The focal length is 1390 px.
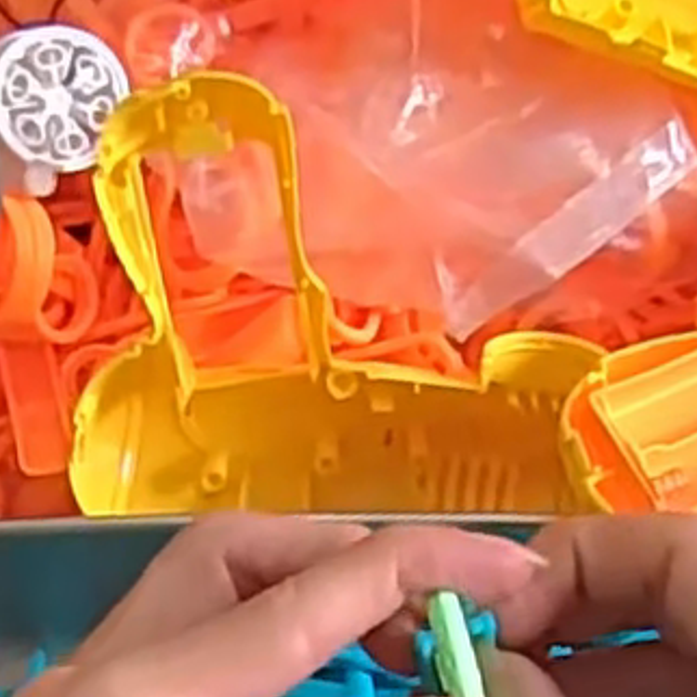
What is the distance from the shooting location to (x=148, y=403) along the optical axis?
356mm

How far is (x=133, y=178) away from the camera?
1.008ft

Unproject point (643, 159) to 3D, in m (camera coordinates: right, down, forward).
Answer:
(0.069, -0.044, 0.327)

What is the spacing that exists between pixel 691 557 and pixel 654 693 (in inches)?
1.70

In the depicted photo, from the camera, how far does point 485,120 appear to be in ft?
1.105

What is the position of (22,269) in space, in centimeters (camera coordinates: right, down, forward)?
(-8.0, -2.0, 34.1)

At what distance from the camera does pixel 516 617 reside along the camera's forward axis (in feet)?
0.803

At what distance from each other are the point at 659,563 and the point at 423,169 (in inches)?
5.00

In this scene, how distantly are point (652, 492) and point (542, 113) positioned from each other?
0.098 metres

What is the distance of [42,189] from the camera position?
34.6 centimetres

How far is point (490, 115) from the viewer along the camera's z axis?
0.336 m

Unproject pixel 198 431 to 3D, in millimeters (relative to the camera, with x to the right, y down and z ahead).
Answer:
(-39, 21, 356)

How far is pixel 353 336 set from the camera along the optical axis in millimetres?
357

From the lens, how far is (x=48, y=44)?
33.9 cm

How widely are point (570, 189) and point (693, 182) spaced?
0.125ft

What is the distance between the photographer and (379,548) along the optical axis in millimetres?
233
